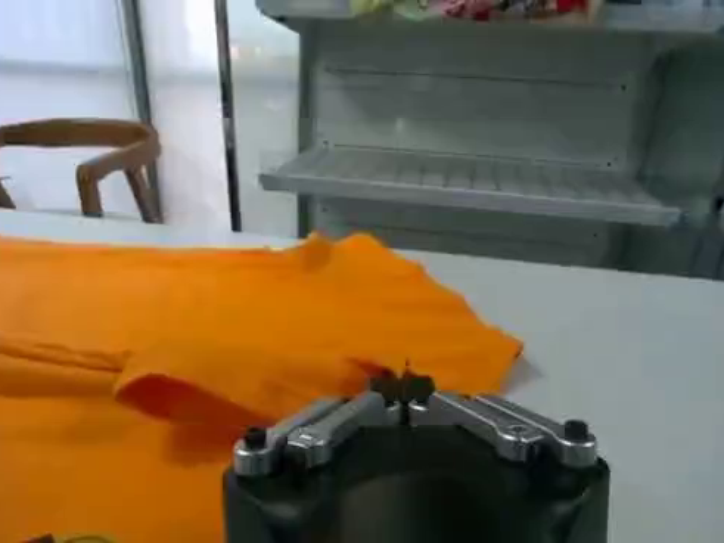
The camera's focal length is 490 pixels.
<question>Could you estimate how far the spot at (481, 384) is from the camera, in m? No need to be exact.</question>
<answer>0.30 meters</answer>
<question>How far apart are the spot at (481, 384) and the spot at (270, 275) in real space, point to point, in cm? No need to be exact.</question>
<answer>23 centimeters</answer>
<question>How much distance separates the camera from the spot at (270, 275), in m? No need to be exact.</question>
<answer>0.45 meters</answer>
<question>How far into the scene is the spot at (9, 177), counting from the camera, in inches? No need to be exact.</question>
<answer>79 inches</answer>
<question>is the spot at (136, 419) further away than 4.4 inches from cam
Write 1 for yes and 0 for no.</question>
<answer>1</answer>
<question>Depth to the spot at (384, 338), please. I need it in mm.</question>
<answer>350 millimeters</answer>
